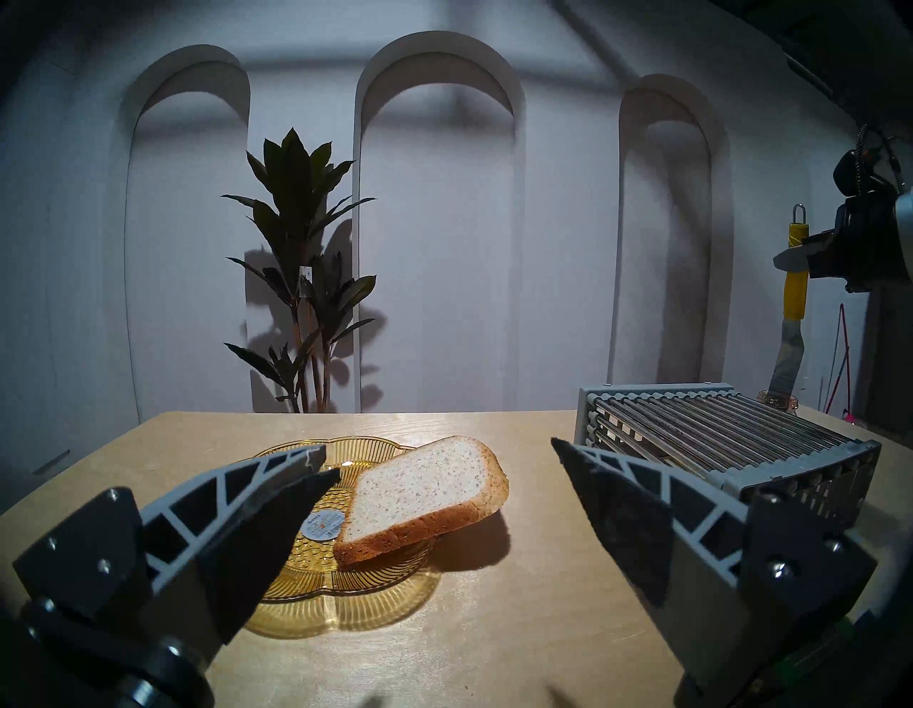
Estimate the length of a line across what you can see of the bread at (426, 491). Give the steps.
True size: about 13.0 cm
Opposite edges: (345, 519), (499, 466)
Size in the image = sqrt((499 - 345)^2 + (519 - 466)^2) = 163 px
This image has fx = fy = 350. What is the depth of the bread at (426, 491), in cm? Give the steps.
Depth = focal length * true size / size in the image = 350 * 13.0 / 163 = 27.9 cm
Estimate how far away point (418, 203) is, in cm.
171.2
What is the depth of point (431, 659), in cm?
16.7
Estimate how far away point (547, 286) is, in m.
1.652
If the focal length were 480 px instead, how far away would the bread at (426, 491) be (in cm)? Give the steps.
Depth = focal length * true size / size in the image = 480 * 13.0 / 163 = 38.3 cm
